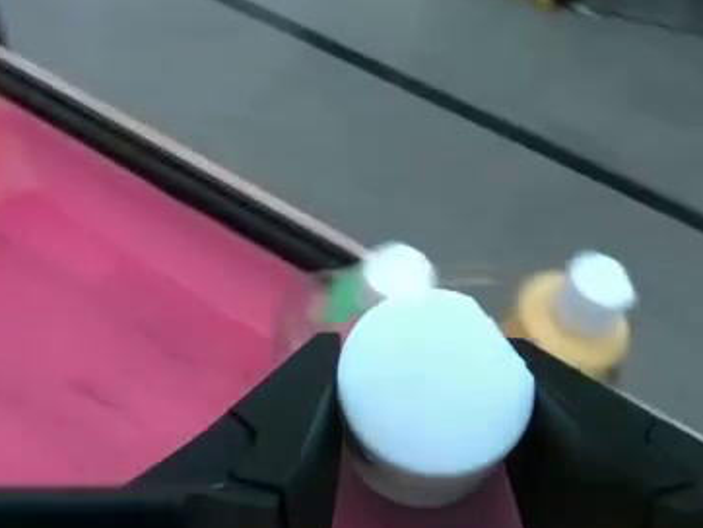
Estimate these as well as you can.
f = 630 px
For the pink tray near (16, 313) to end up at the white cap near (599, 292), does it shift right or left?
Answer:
Right.
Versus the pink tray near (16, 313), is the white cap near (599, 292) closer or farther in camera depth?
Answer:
Closer.
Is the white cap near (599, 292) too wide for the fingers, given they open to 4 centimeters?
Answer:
No.
